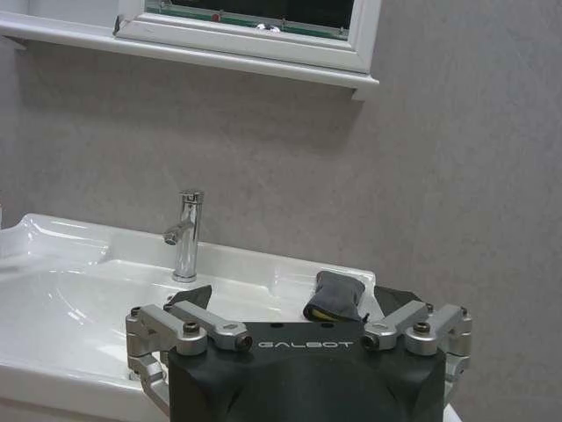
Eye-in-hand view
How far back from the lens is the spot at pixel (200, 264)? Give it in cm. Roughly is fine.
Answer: approx. 76 centimeters
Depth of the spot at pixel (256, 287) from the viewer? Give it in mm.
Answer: approx. 742 millimeters
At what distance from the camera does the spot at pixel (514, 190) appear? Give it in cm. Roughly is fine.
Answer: approx. 73 centimeters
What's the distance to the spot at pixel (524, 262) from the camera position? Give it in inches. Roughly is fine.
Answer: approx. 29 inches
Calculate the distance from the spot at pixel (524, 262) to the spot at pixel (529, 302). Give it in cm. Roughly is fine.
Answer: approx. 9 centimeters
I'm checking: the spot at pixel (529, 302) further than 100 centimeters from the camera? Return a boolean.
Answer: false
